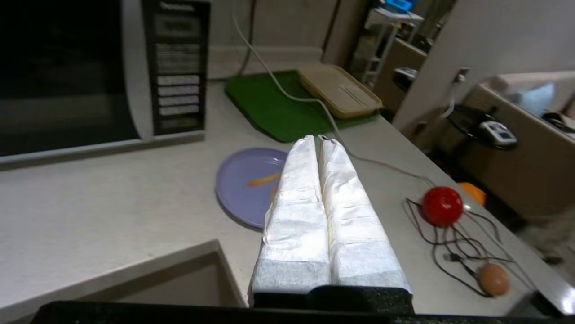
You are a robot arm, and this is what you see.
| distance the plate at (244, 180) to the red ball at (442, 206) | 37.1 centimetres |
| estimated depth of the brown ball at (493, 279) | 47.6 centimetres |
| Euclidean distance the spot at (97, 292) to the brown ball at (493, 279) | 59.8 centimetres |
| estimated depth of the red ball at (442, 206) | 53.3 centimetres |
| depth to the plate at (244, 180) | 55.7 centimetres |
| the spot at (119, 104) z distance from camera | 46.4 centimetres |
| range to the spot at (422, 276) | 49.9 centimetres |
